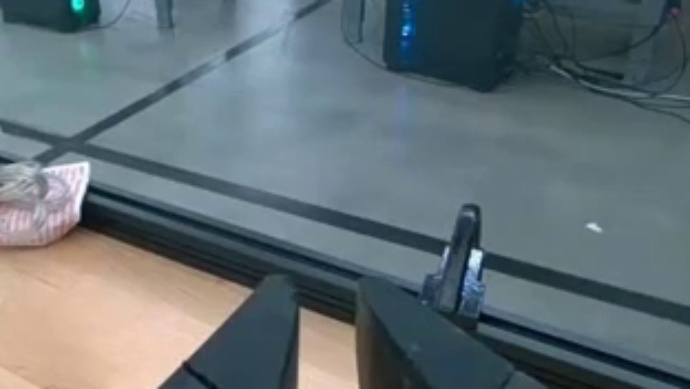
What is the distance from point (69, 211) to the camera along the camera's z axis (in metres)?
0.38

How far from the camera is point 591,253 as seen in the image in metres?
1.69

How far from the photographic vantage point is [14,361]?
1.005 feet

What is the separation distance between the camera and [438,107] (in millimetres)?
2355

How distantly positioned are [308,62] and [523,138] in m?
0.87

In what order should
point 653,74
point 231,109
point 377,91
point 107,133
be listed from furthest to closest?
1. point 653,74
2. point 377,91
3. point 231,109
4. point 107,133

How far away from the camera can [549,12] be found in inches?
117.48

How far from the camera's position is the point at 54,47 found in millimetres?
2779

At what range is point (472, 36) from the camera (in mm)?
2485

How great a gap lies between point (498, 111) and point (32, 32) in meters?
1.95

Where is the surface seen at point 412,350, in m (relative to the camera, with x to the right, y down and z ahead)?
(0.007, 0.017, 0.081)

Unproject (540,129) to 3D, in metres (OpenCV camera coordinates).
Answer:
(0.578, -0.194, 2.245)

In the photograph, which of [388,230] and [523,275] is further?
[388,230]

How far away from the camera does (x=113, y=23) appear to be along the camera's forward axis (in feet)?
9.97

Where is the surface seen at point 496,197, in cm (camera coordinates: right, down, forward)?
(37.8, 1.0, 188.6)

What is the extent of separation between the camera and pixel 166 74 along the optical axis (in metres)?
2.55

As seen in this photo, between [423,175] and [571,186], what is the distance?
37.8 cm

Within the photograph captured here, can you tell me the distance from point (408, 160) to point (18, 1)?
2063 mm

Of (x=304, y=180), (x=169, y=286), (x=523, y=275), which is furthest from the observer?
(x=304, y=180)

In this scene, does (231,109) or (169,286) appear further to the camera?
(231,109)

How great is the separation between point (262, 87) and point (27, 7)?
135.4 centimetres

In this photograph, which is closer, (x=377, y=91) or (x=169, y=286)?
(x=169, y=286)

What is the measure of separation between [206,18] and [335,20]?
55.6 cm
